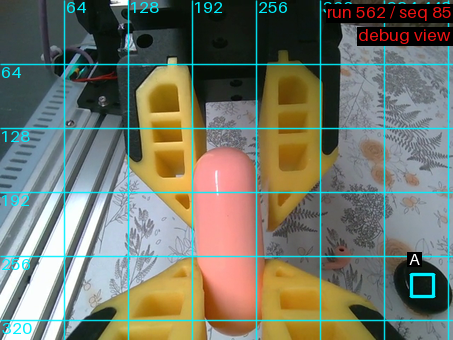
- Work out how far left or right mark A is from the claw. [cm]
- right by 18.0 cm
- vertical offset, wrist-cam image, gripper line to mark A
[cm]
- down by 13.2 cm
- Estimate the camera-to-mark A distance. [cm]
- 25.3 cm
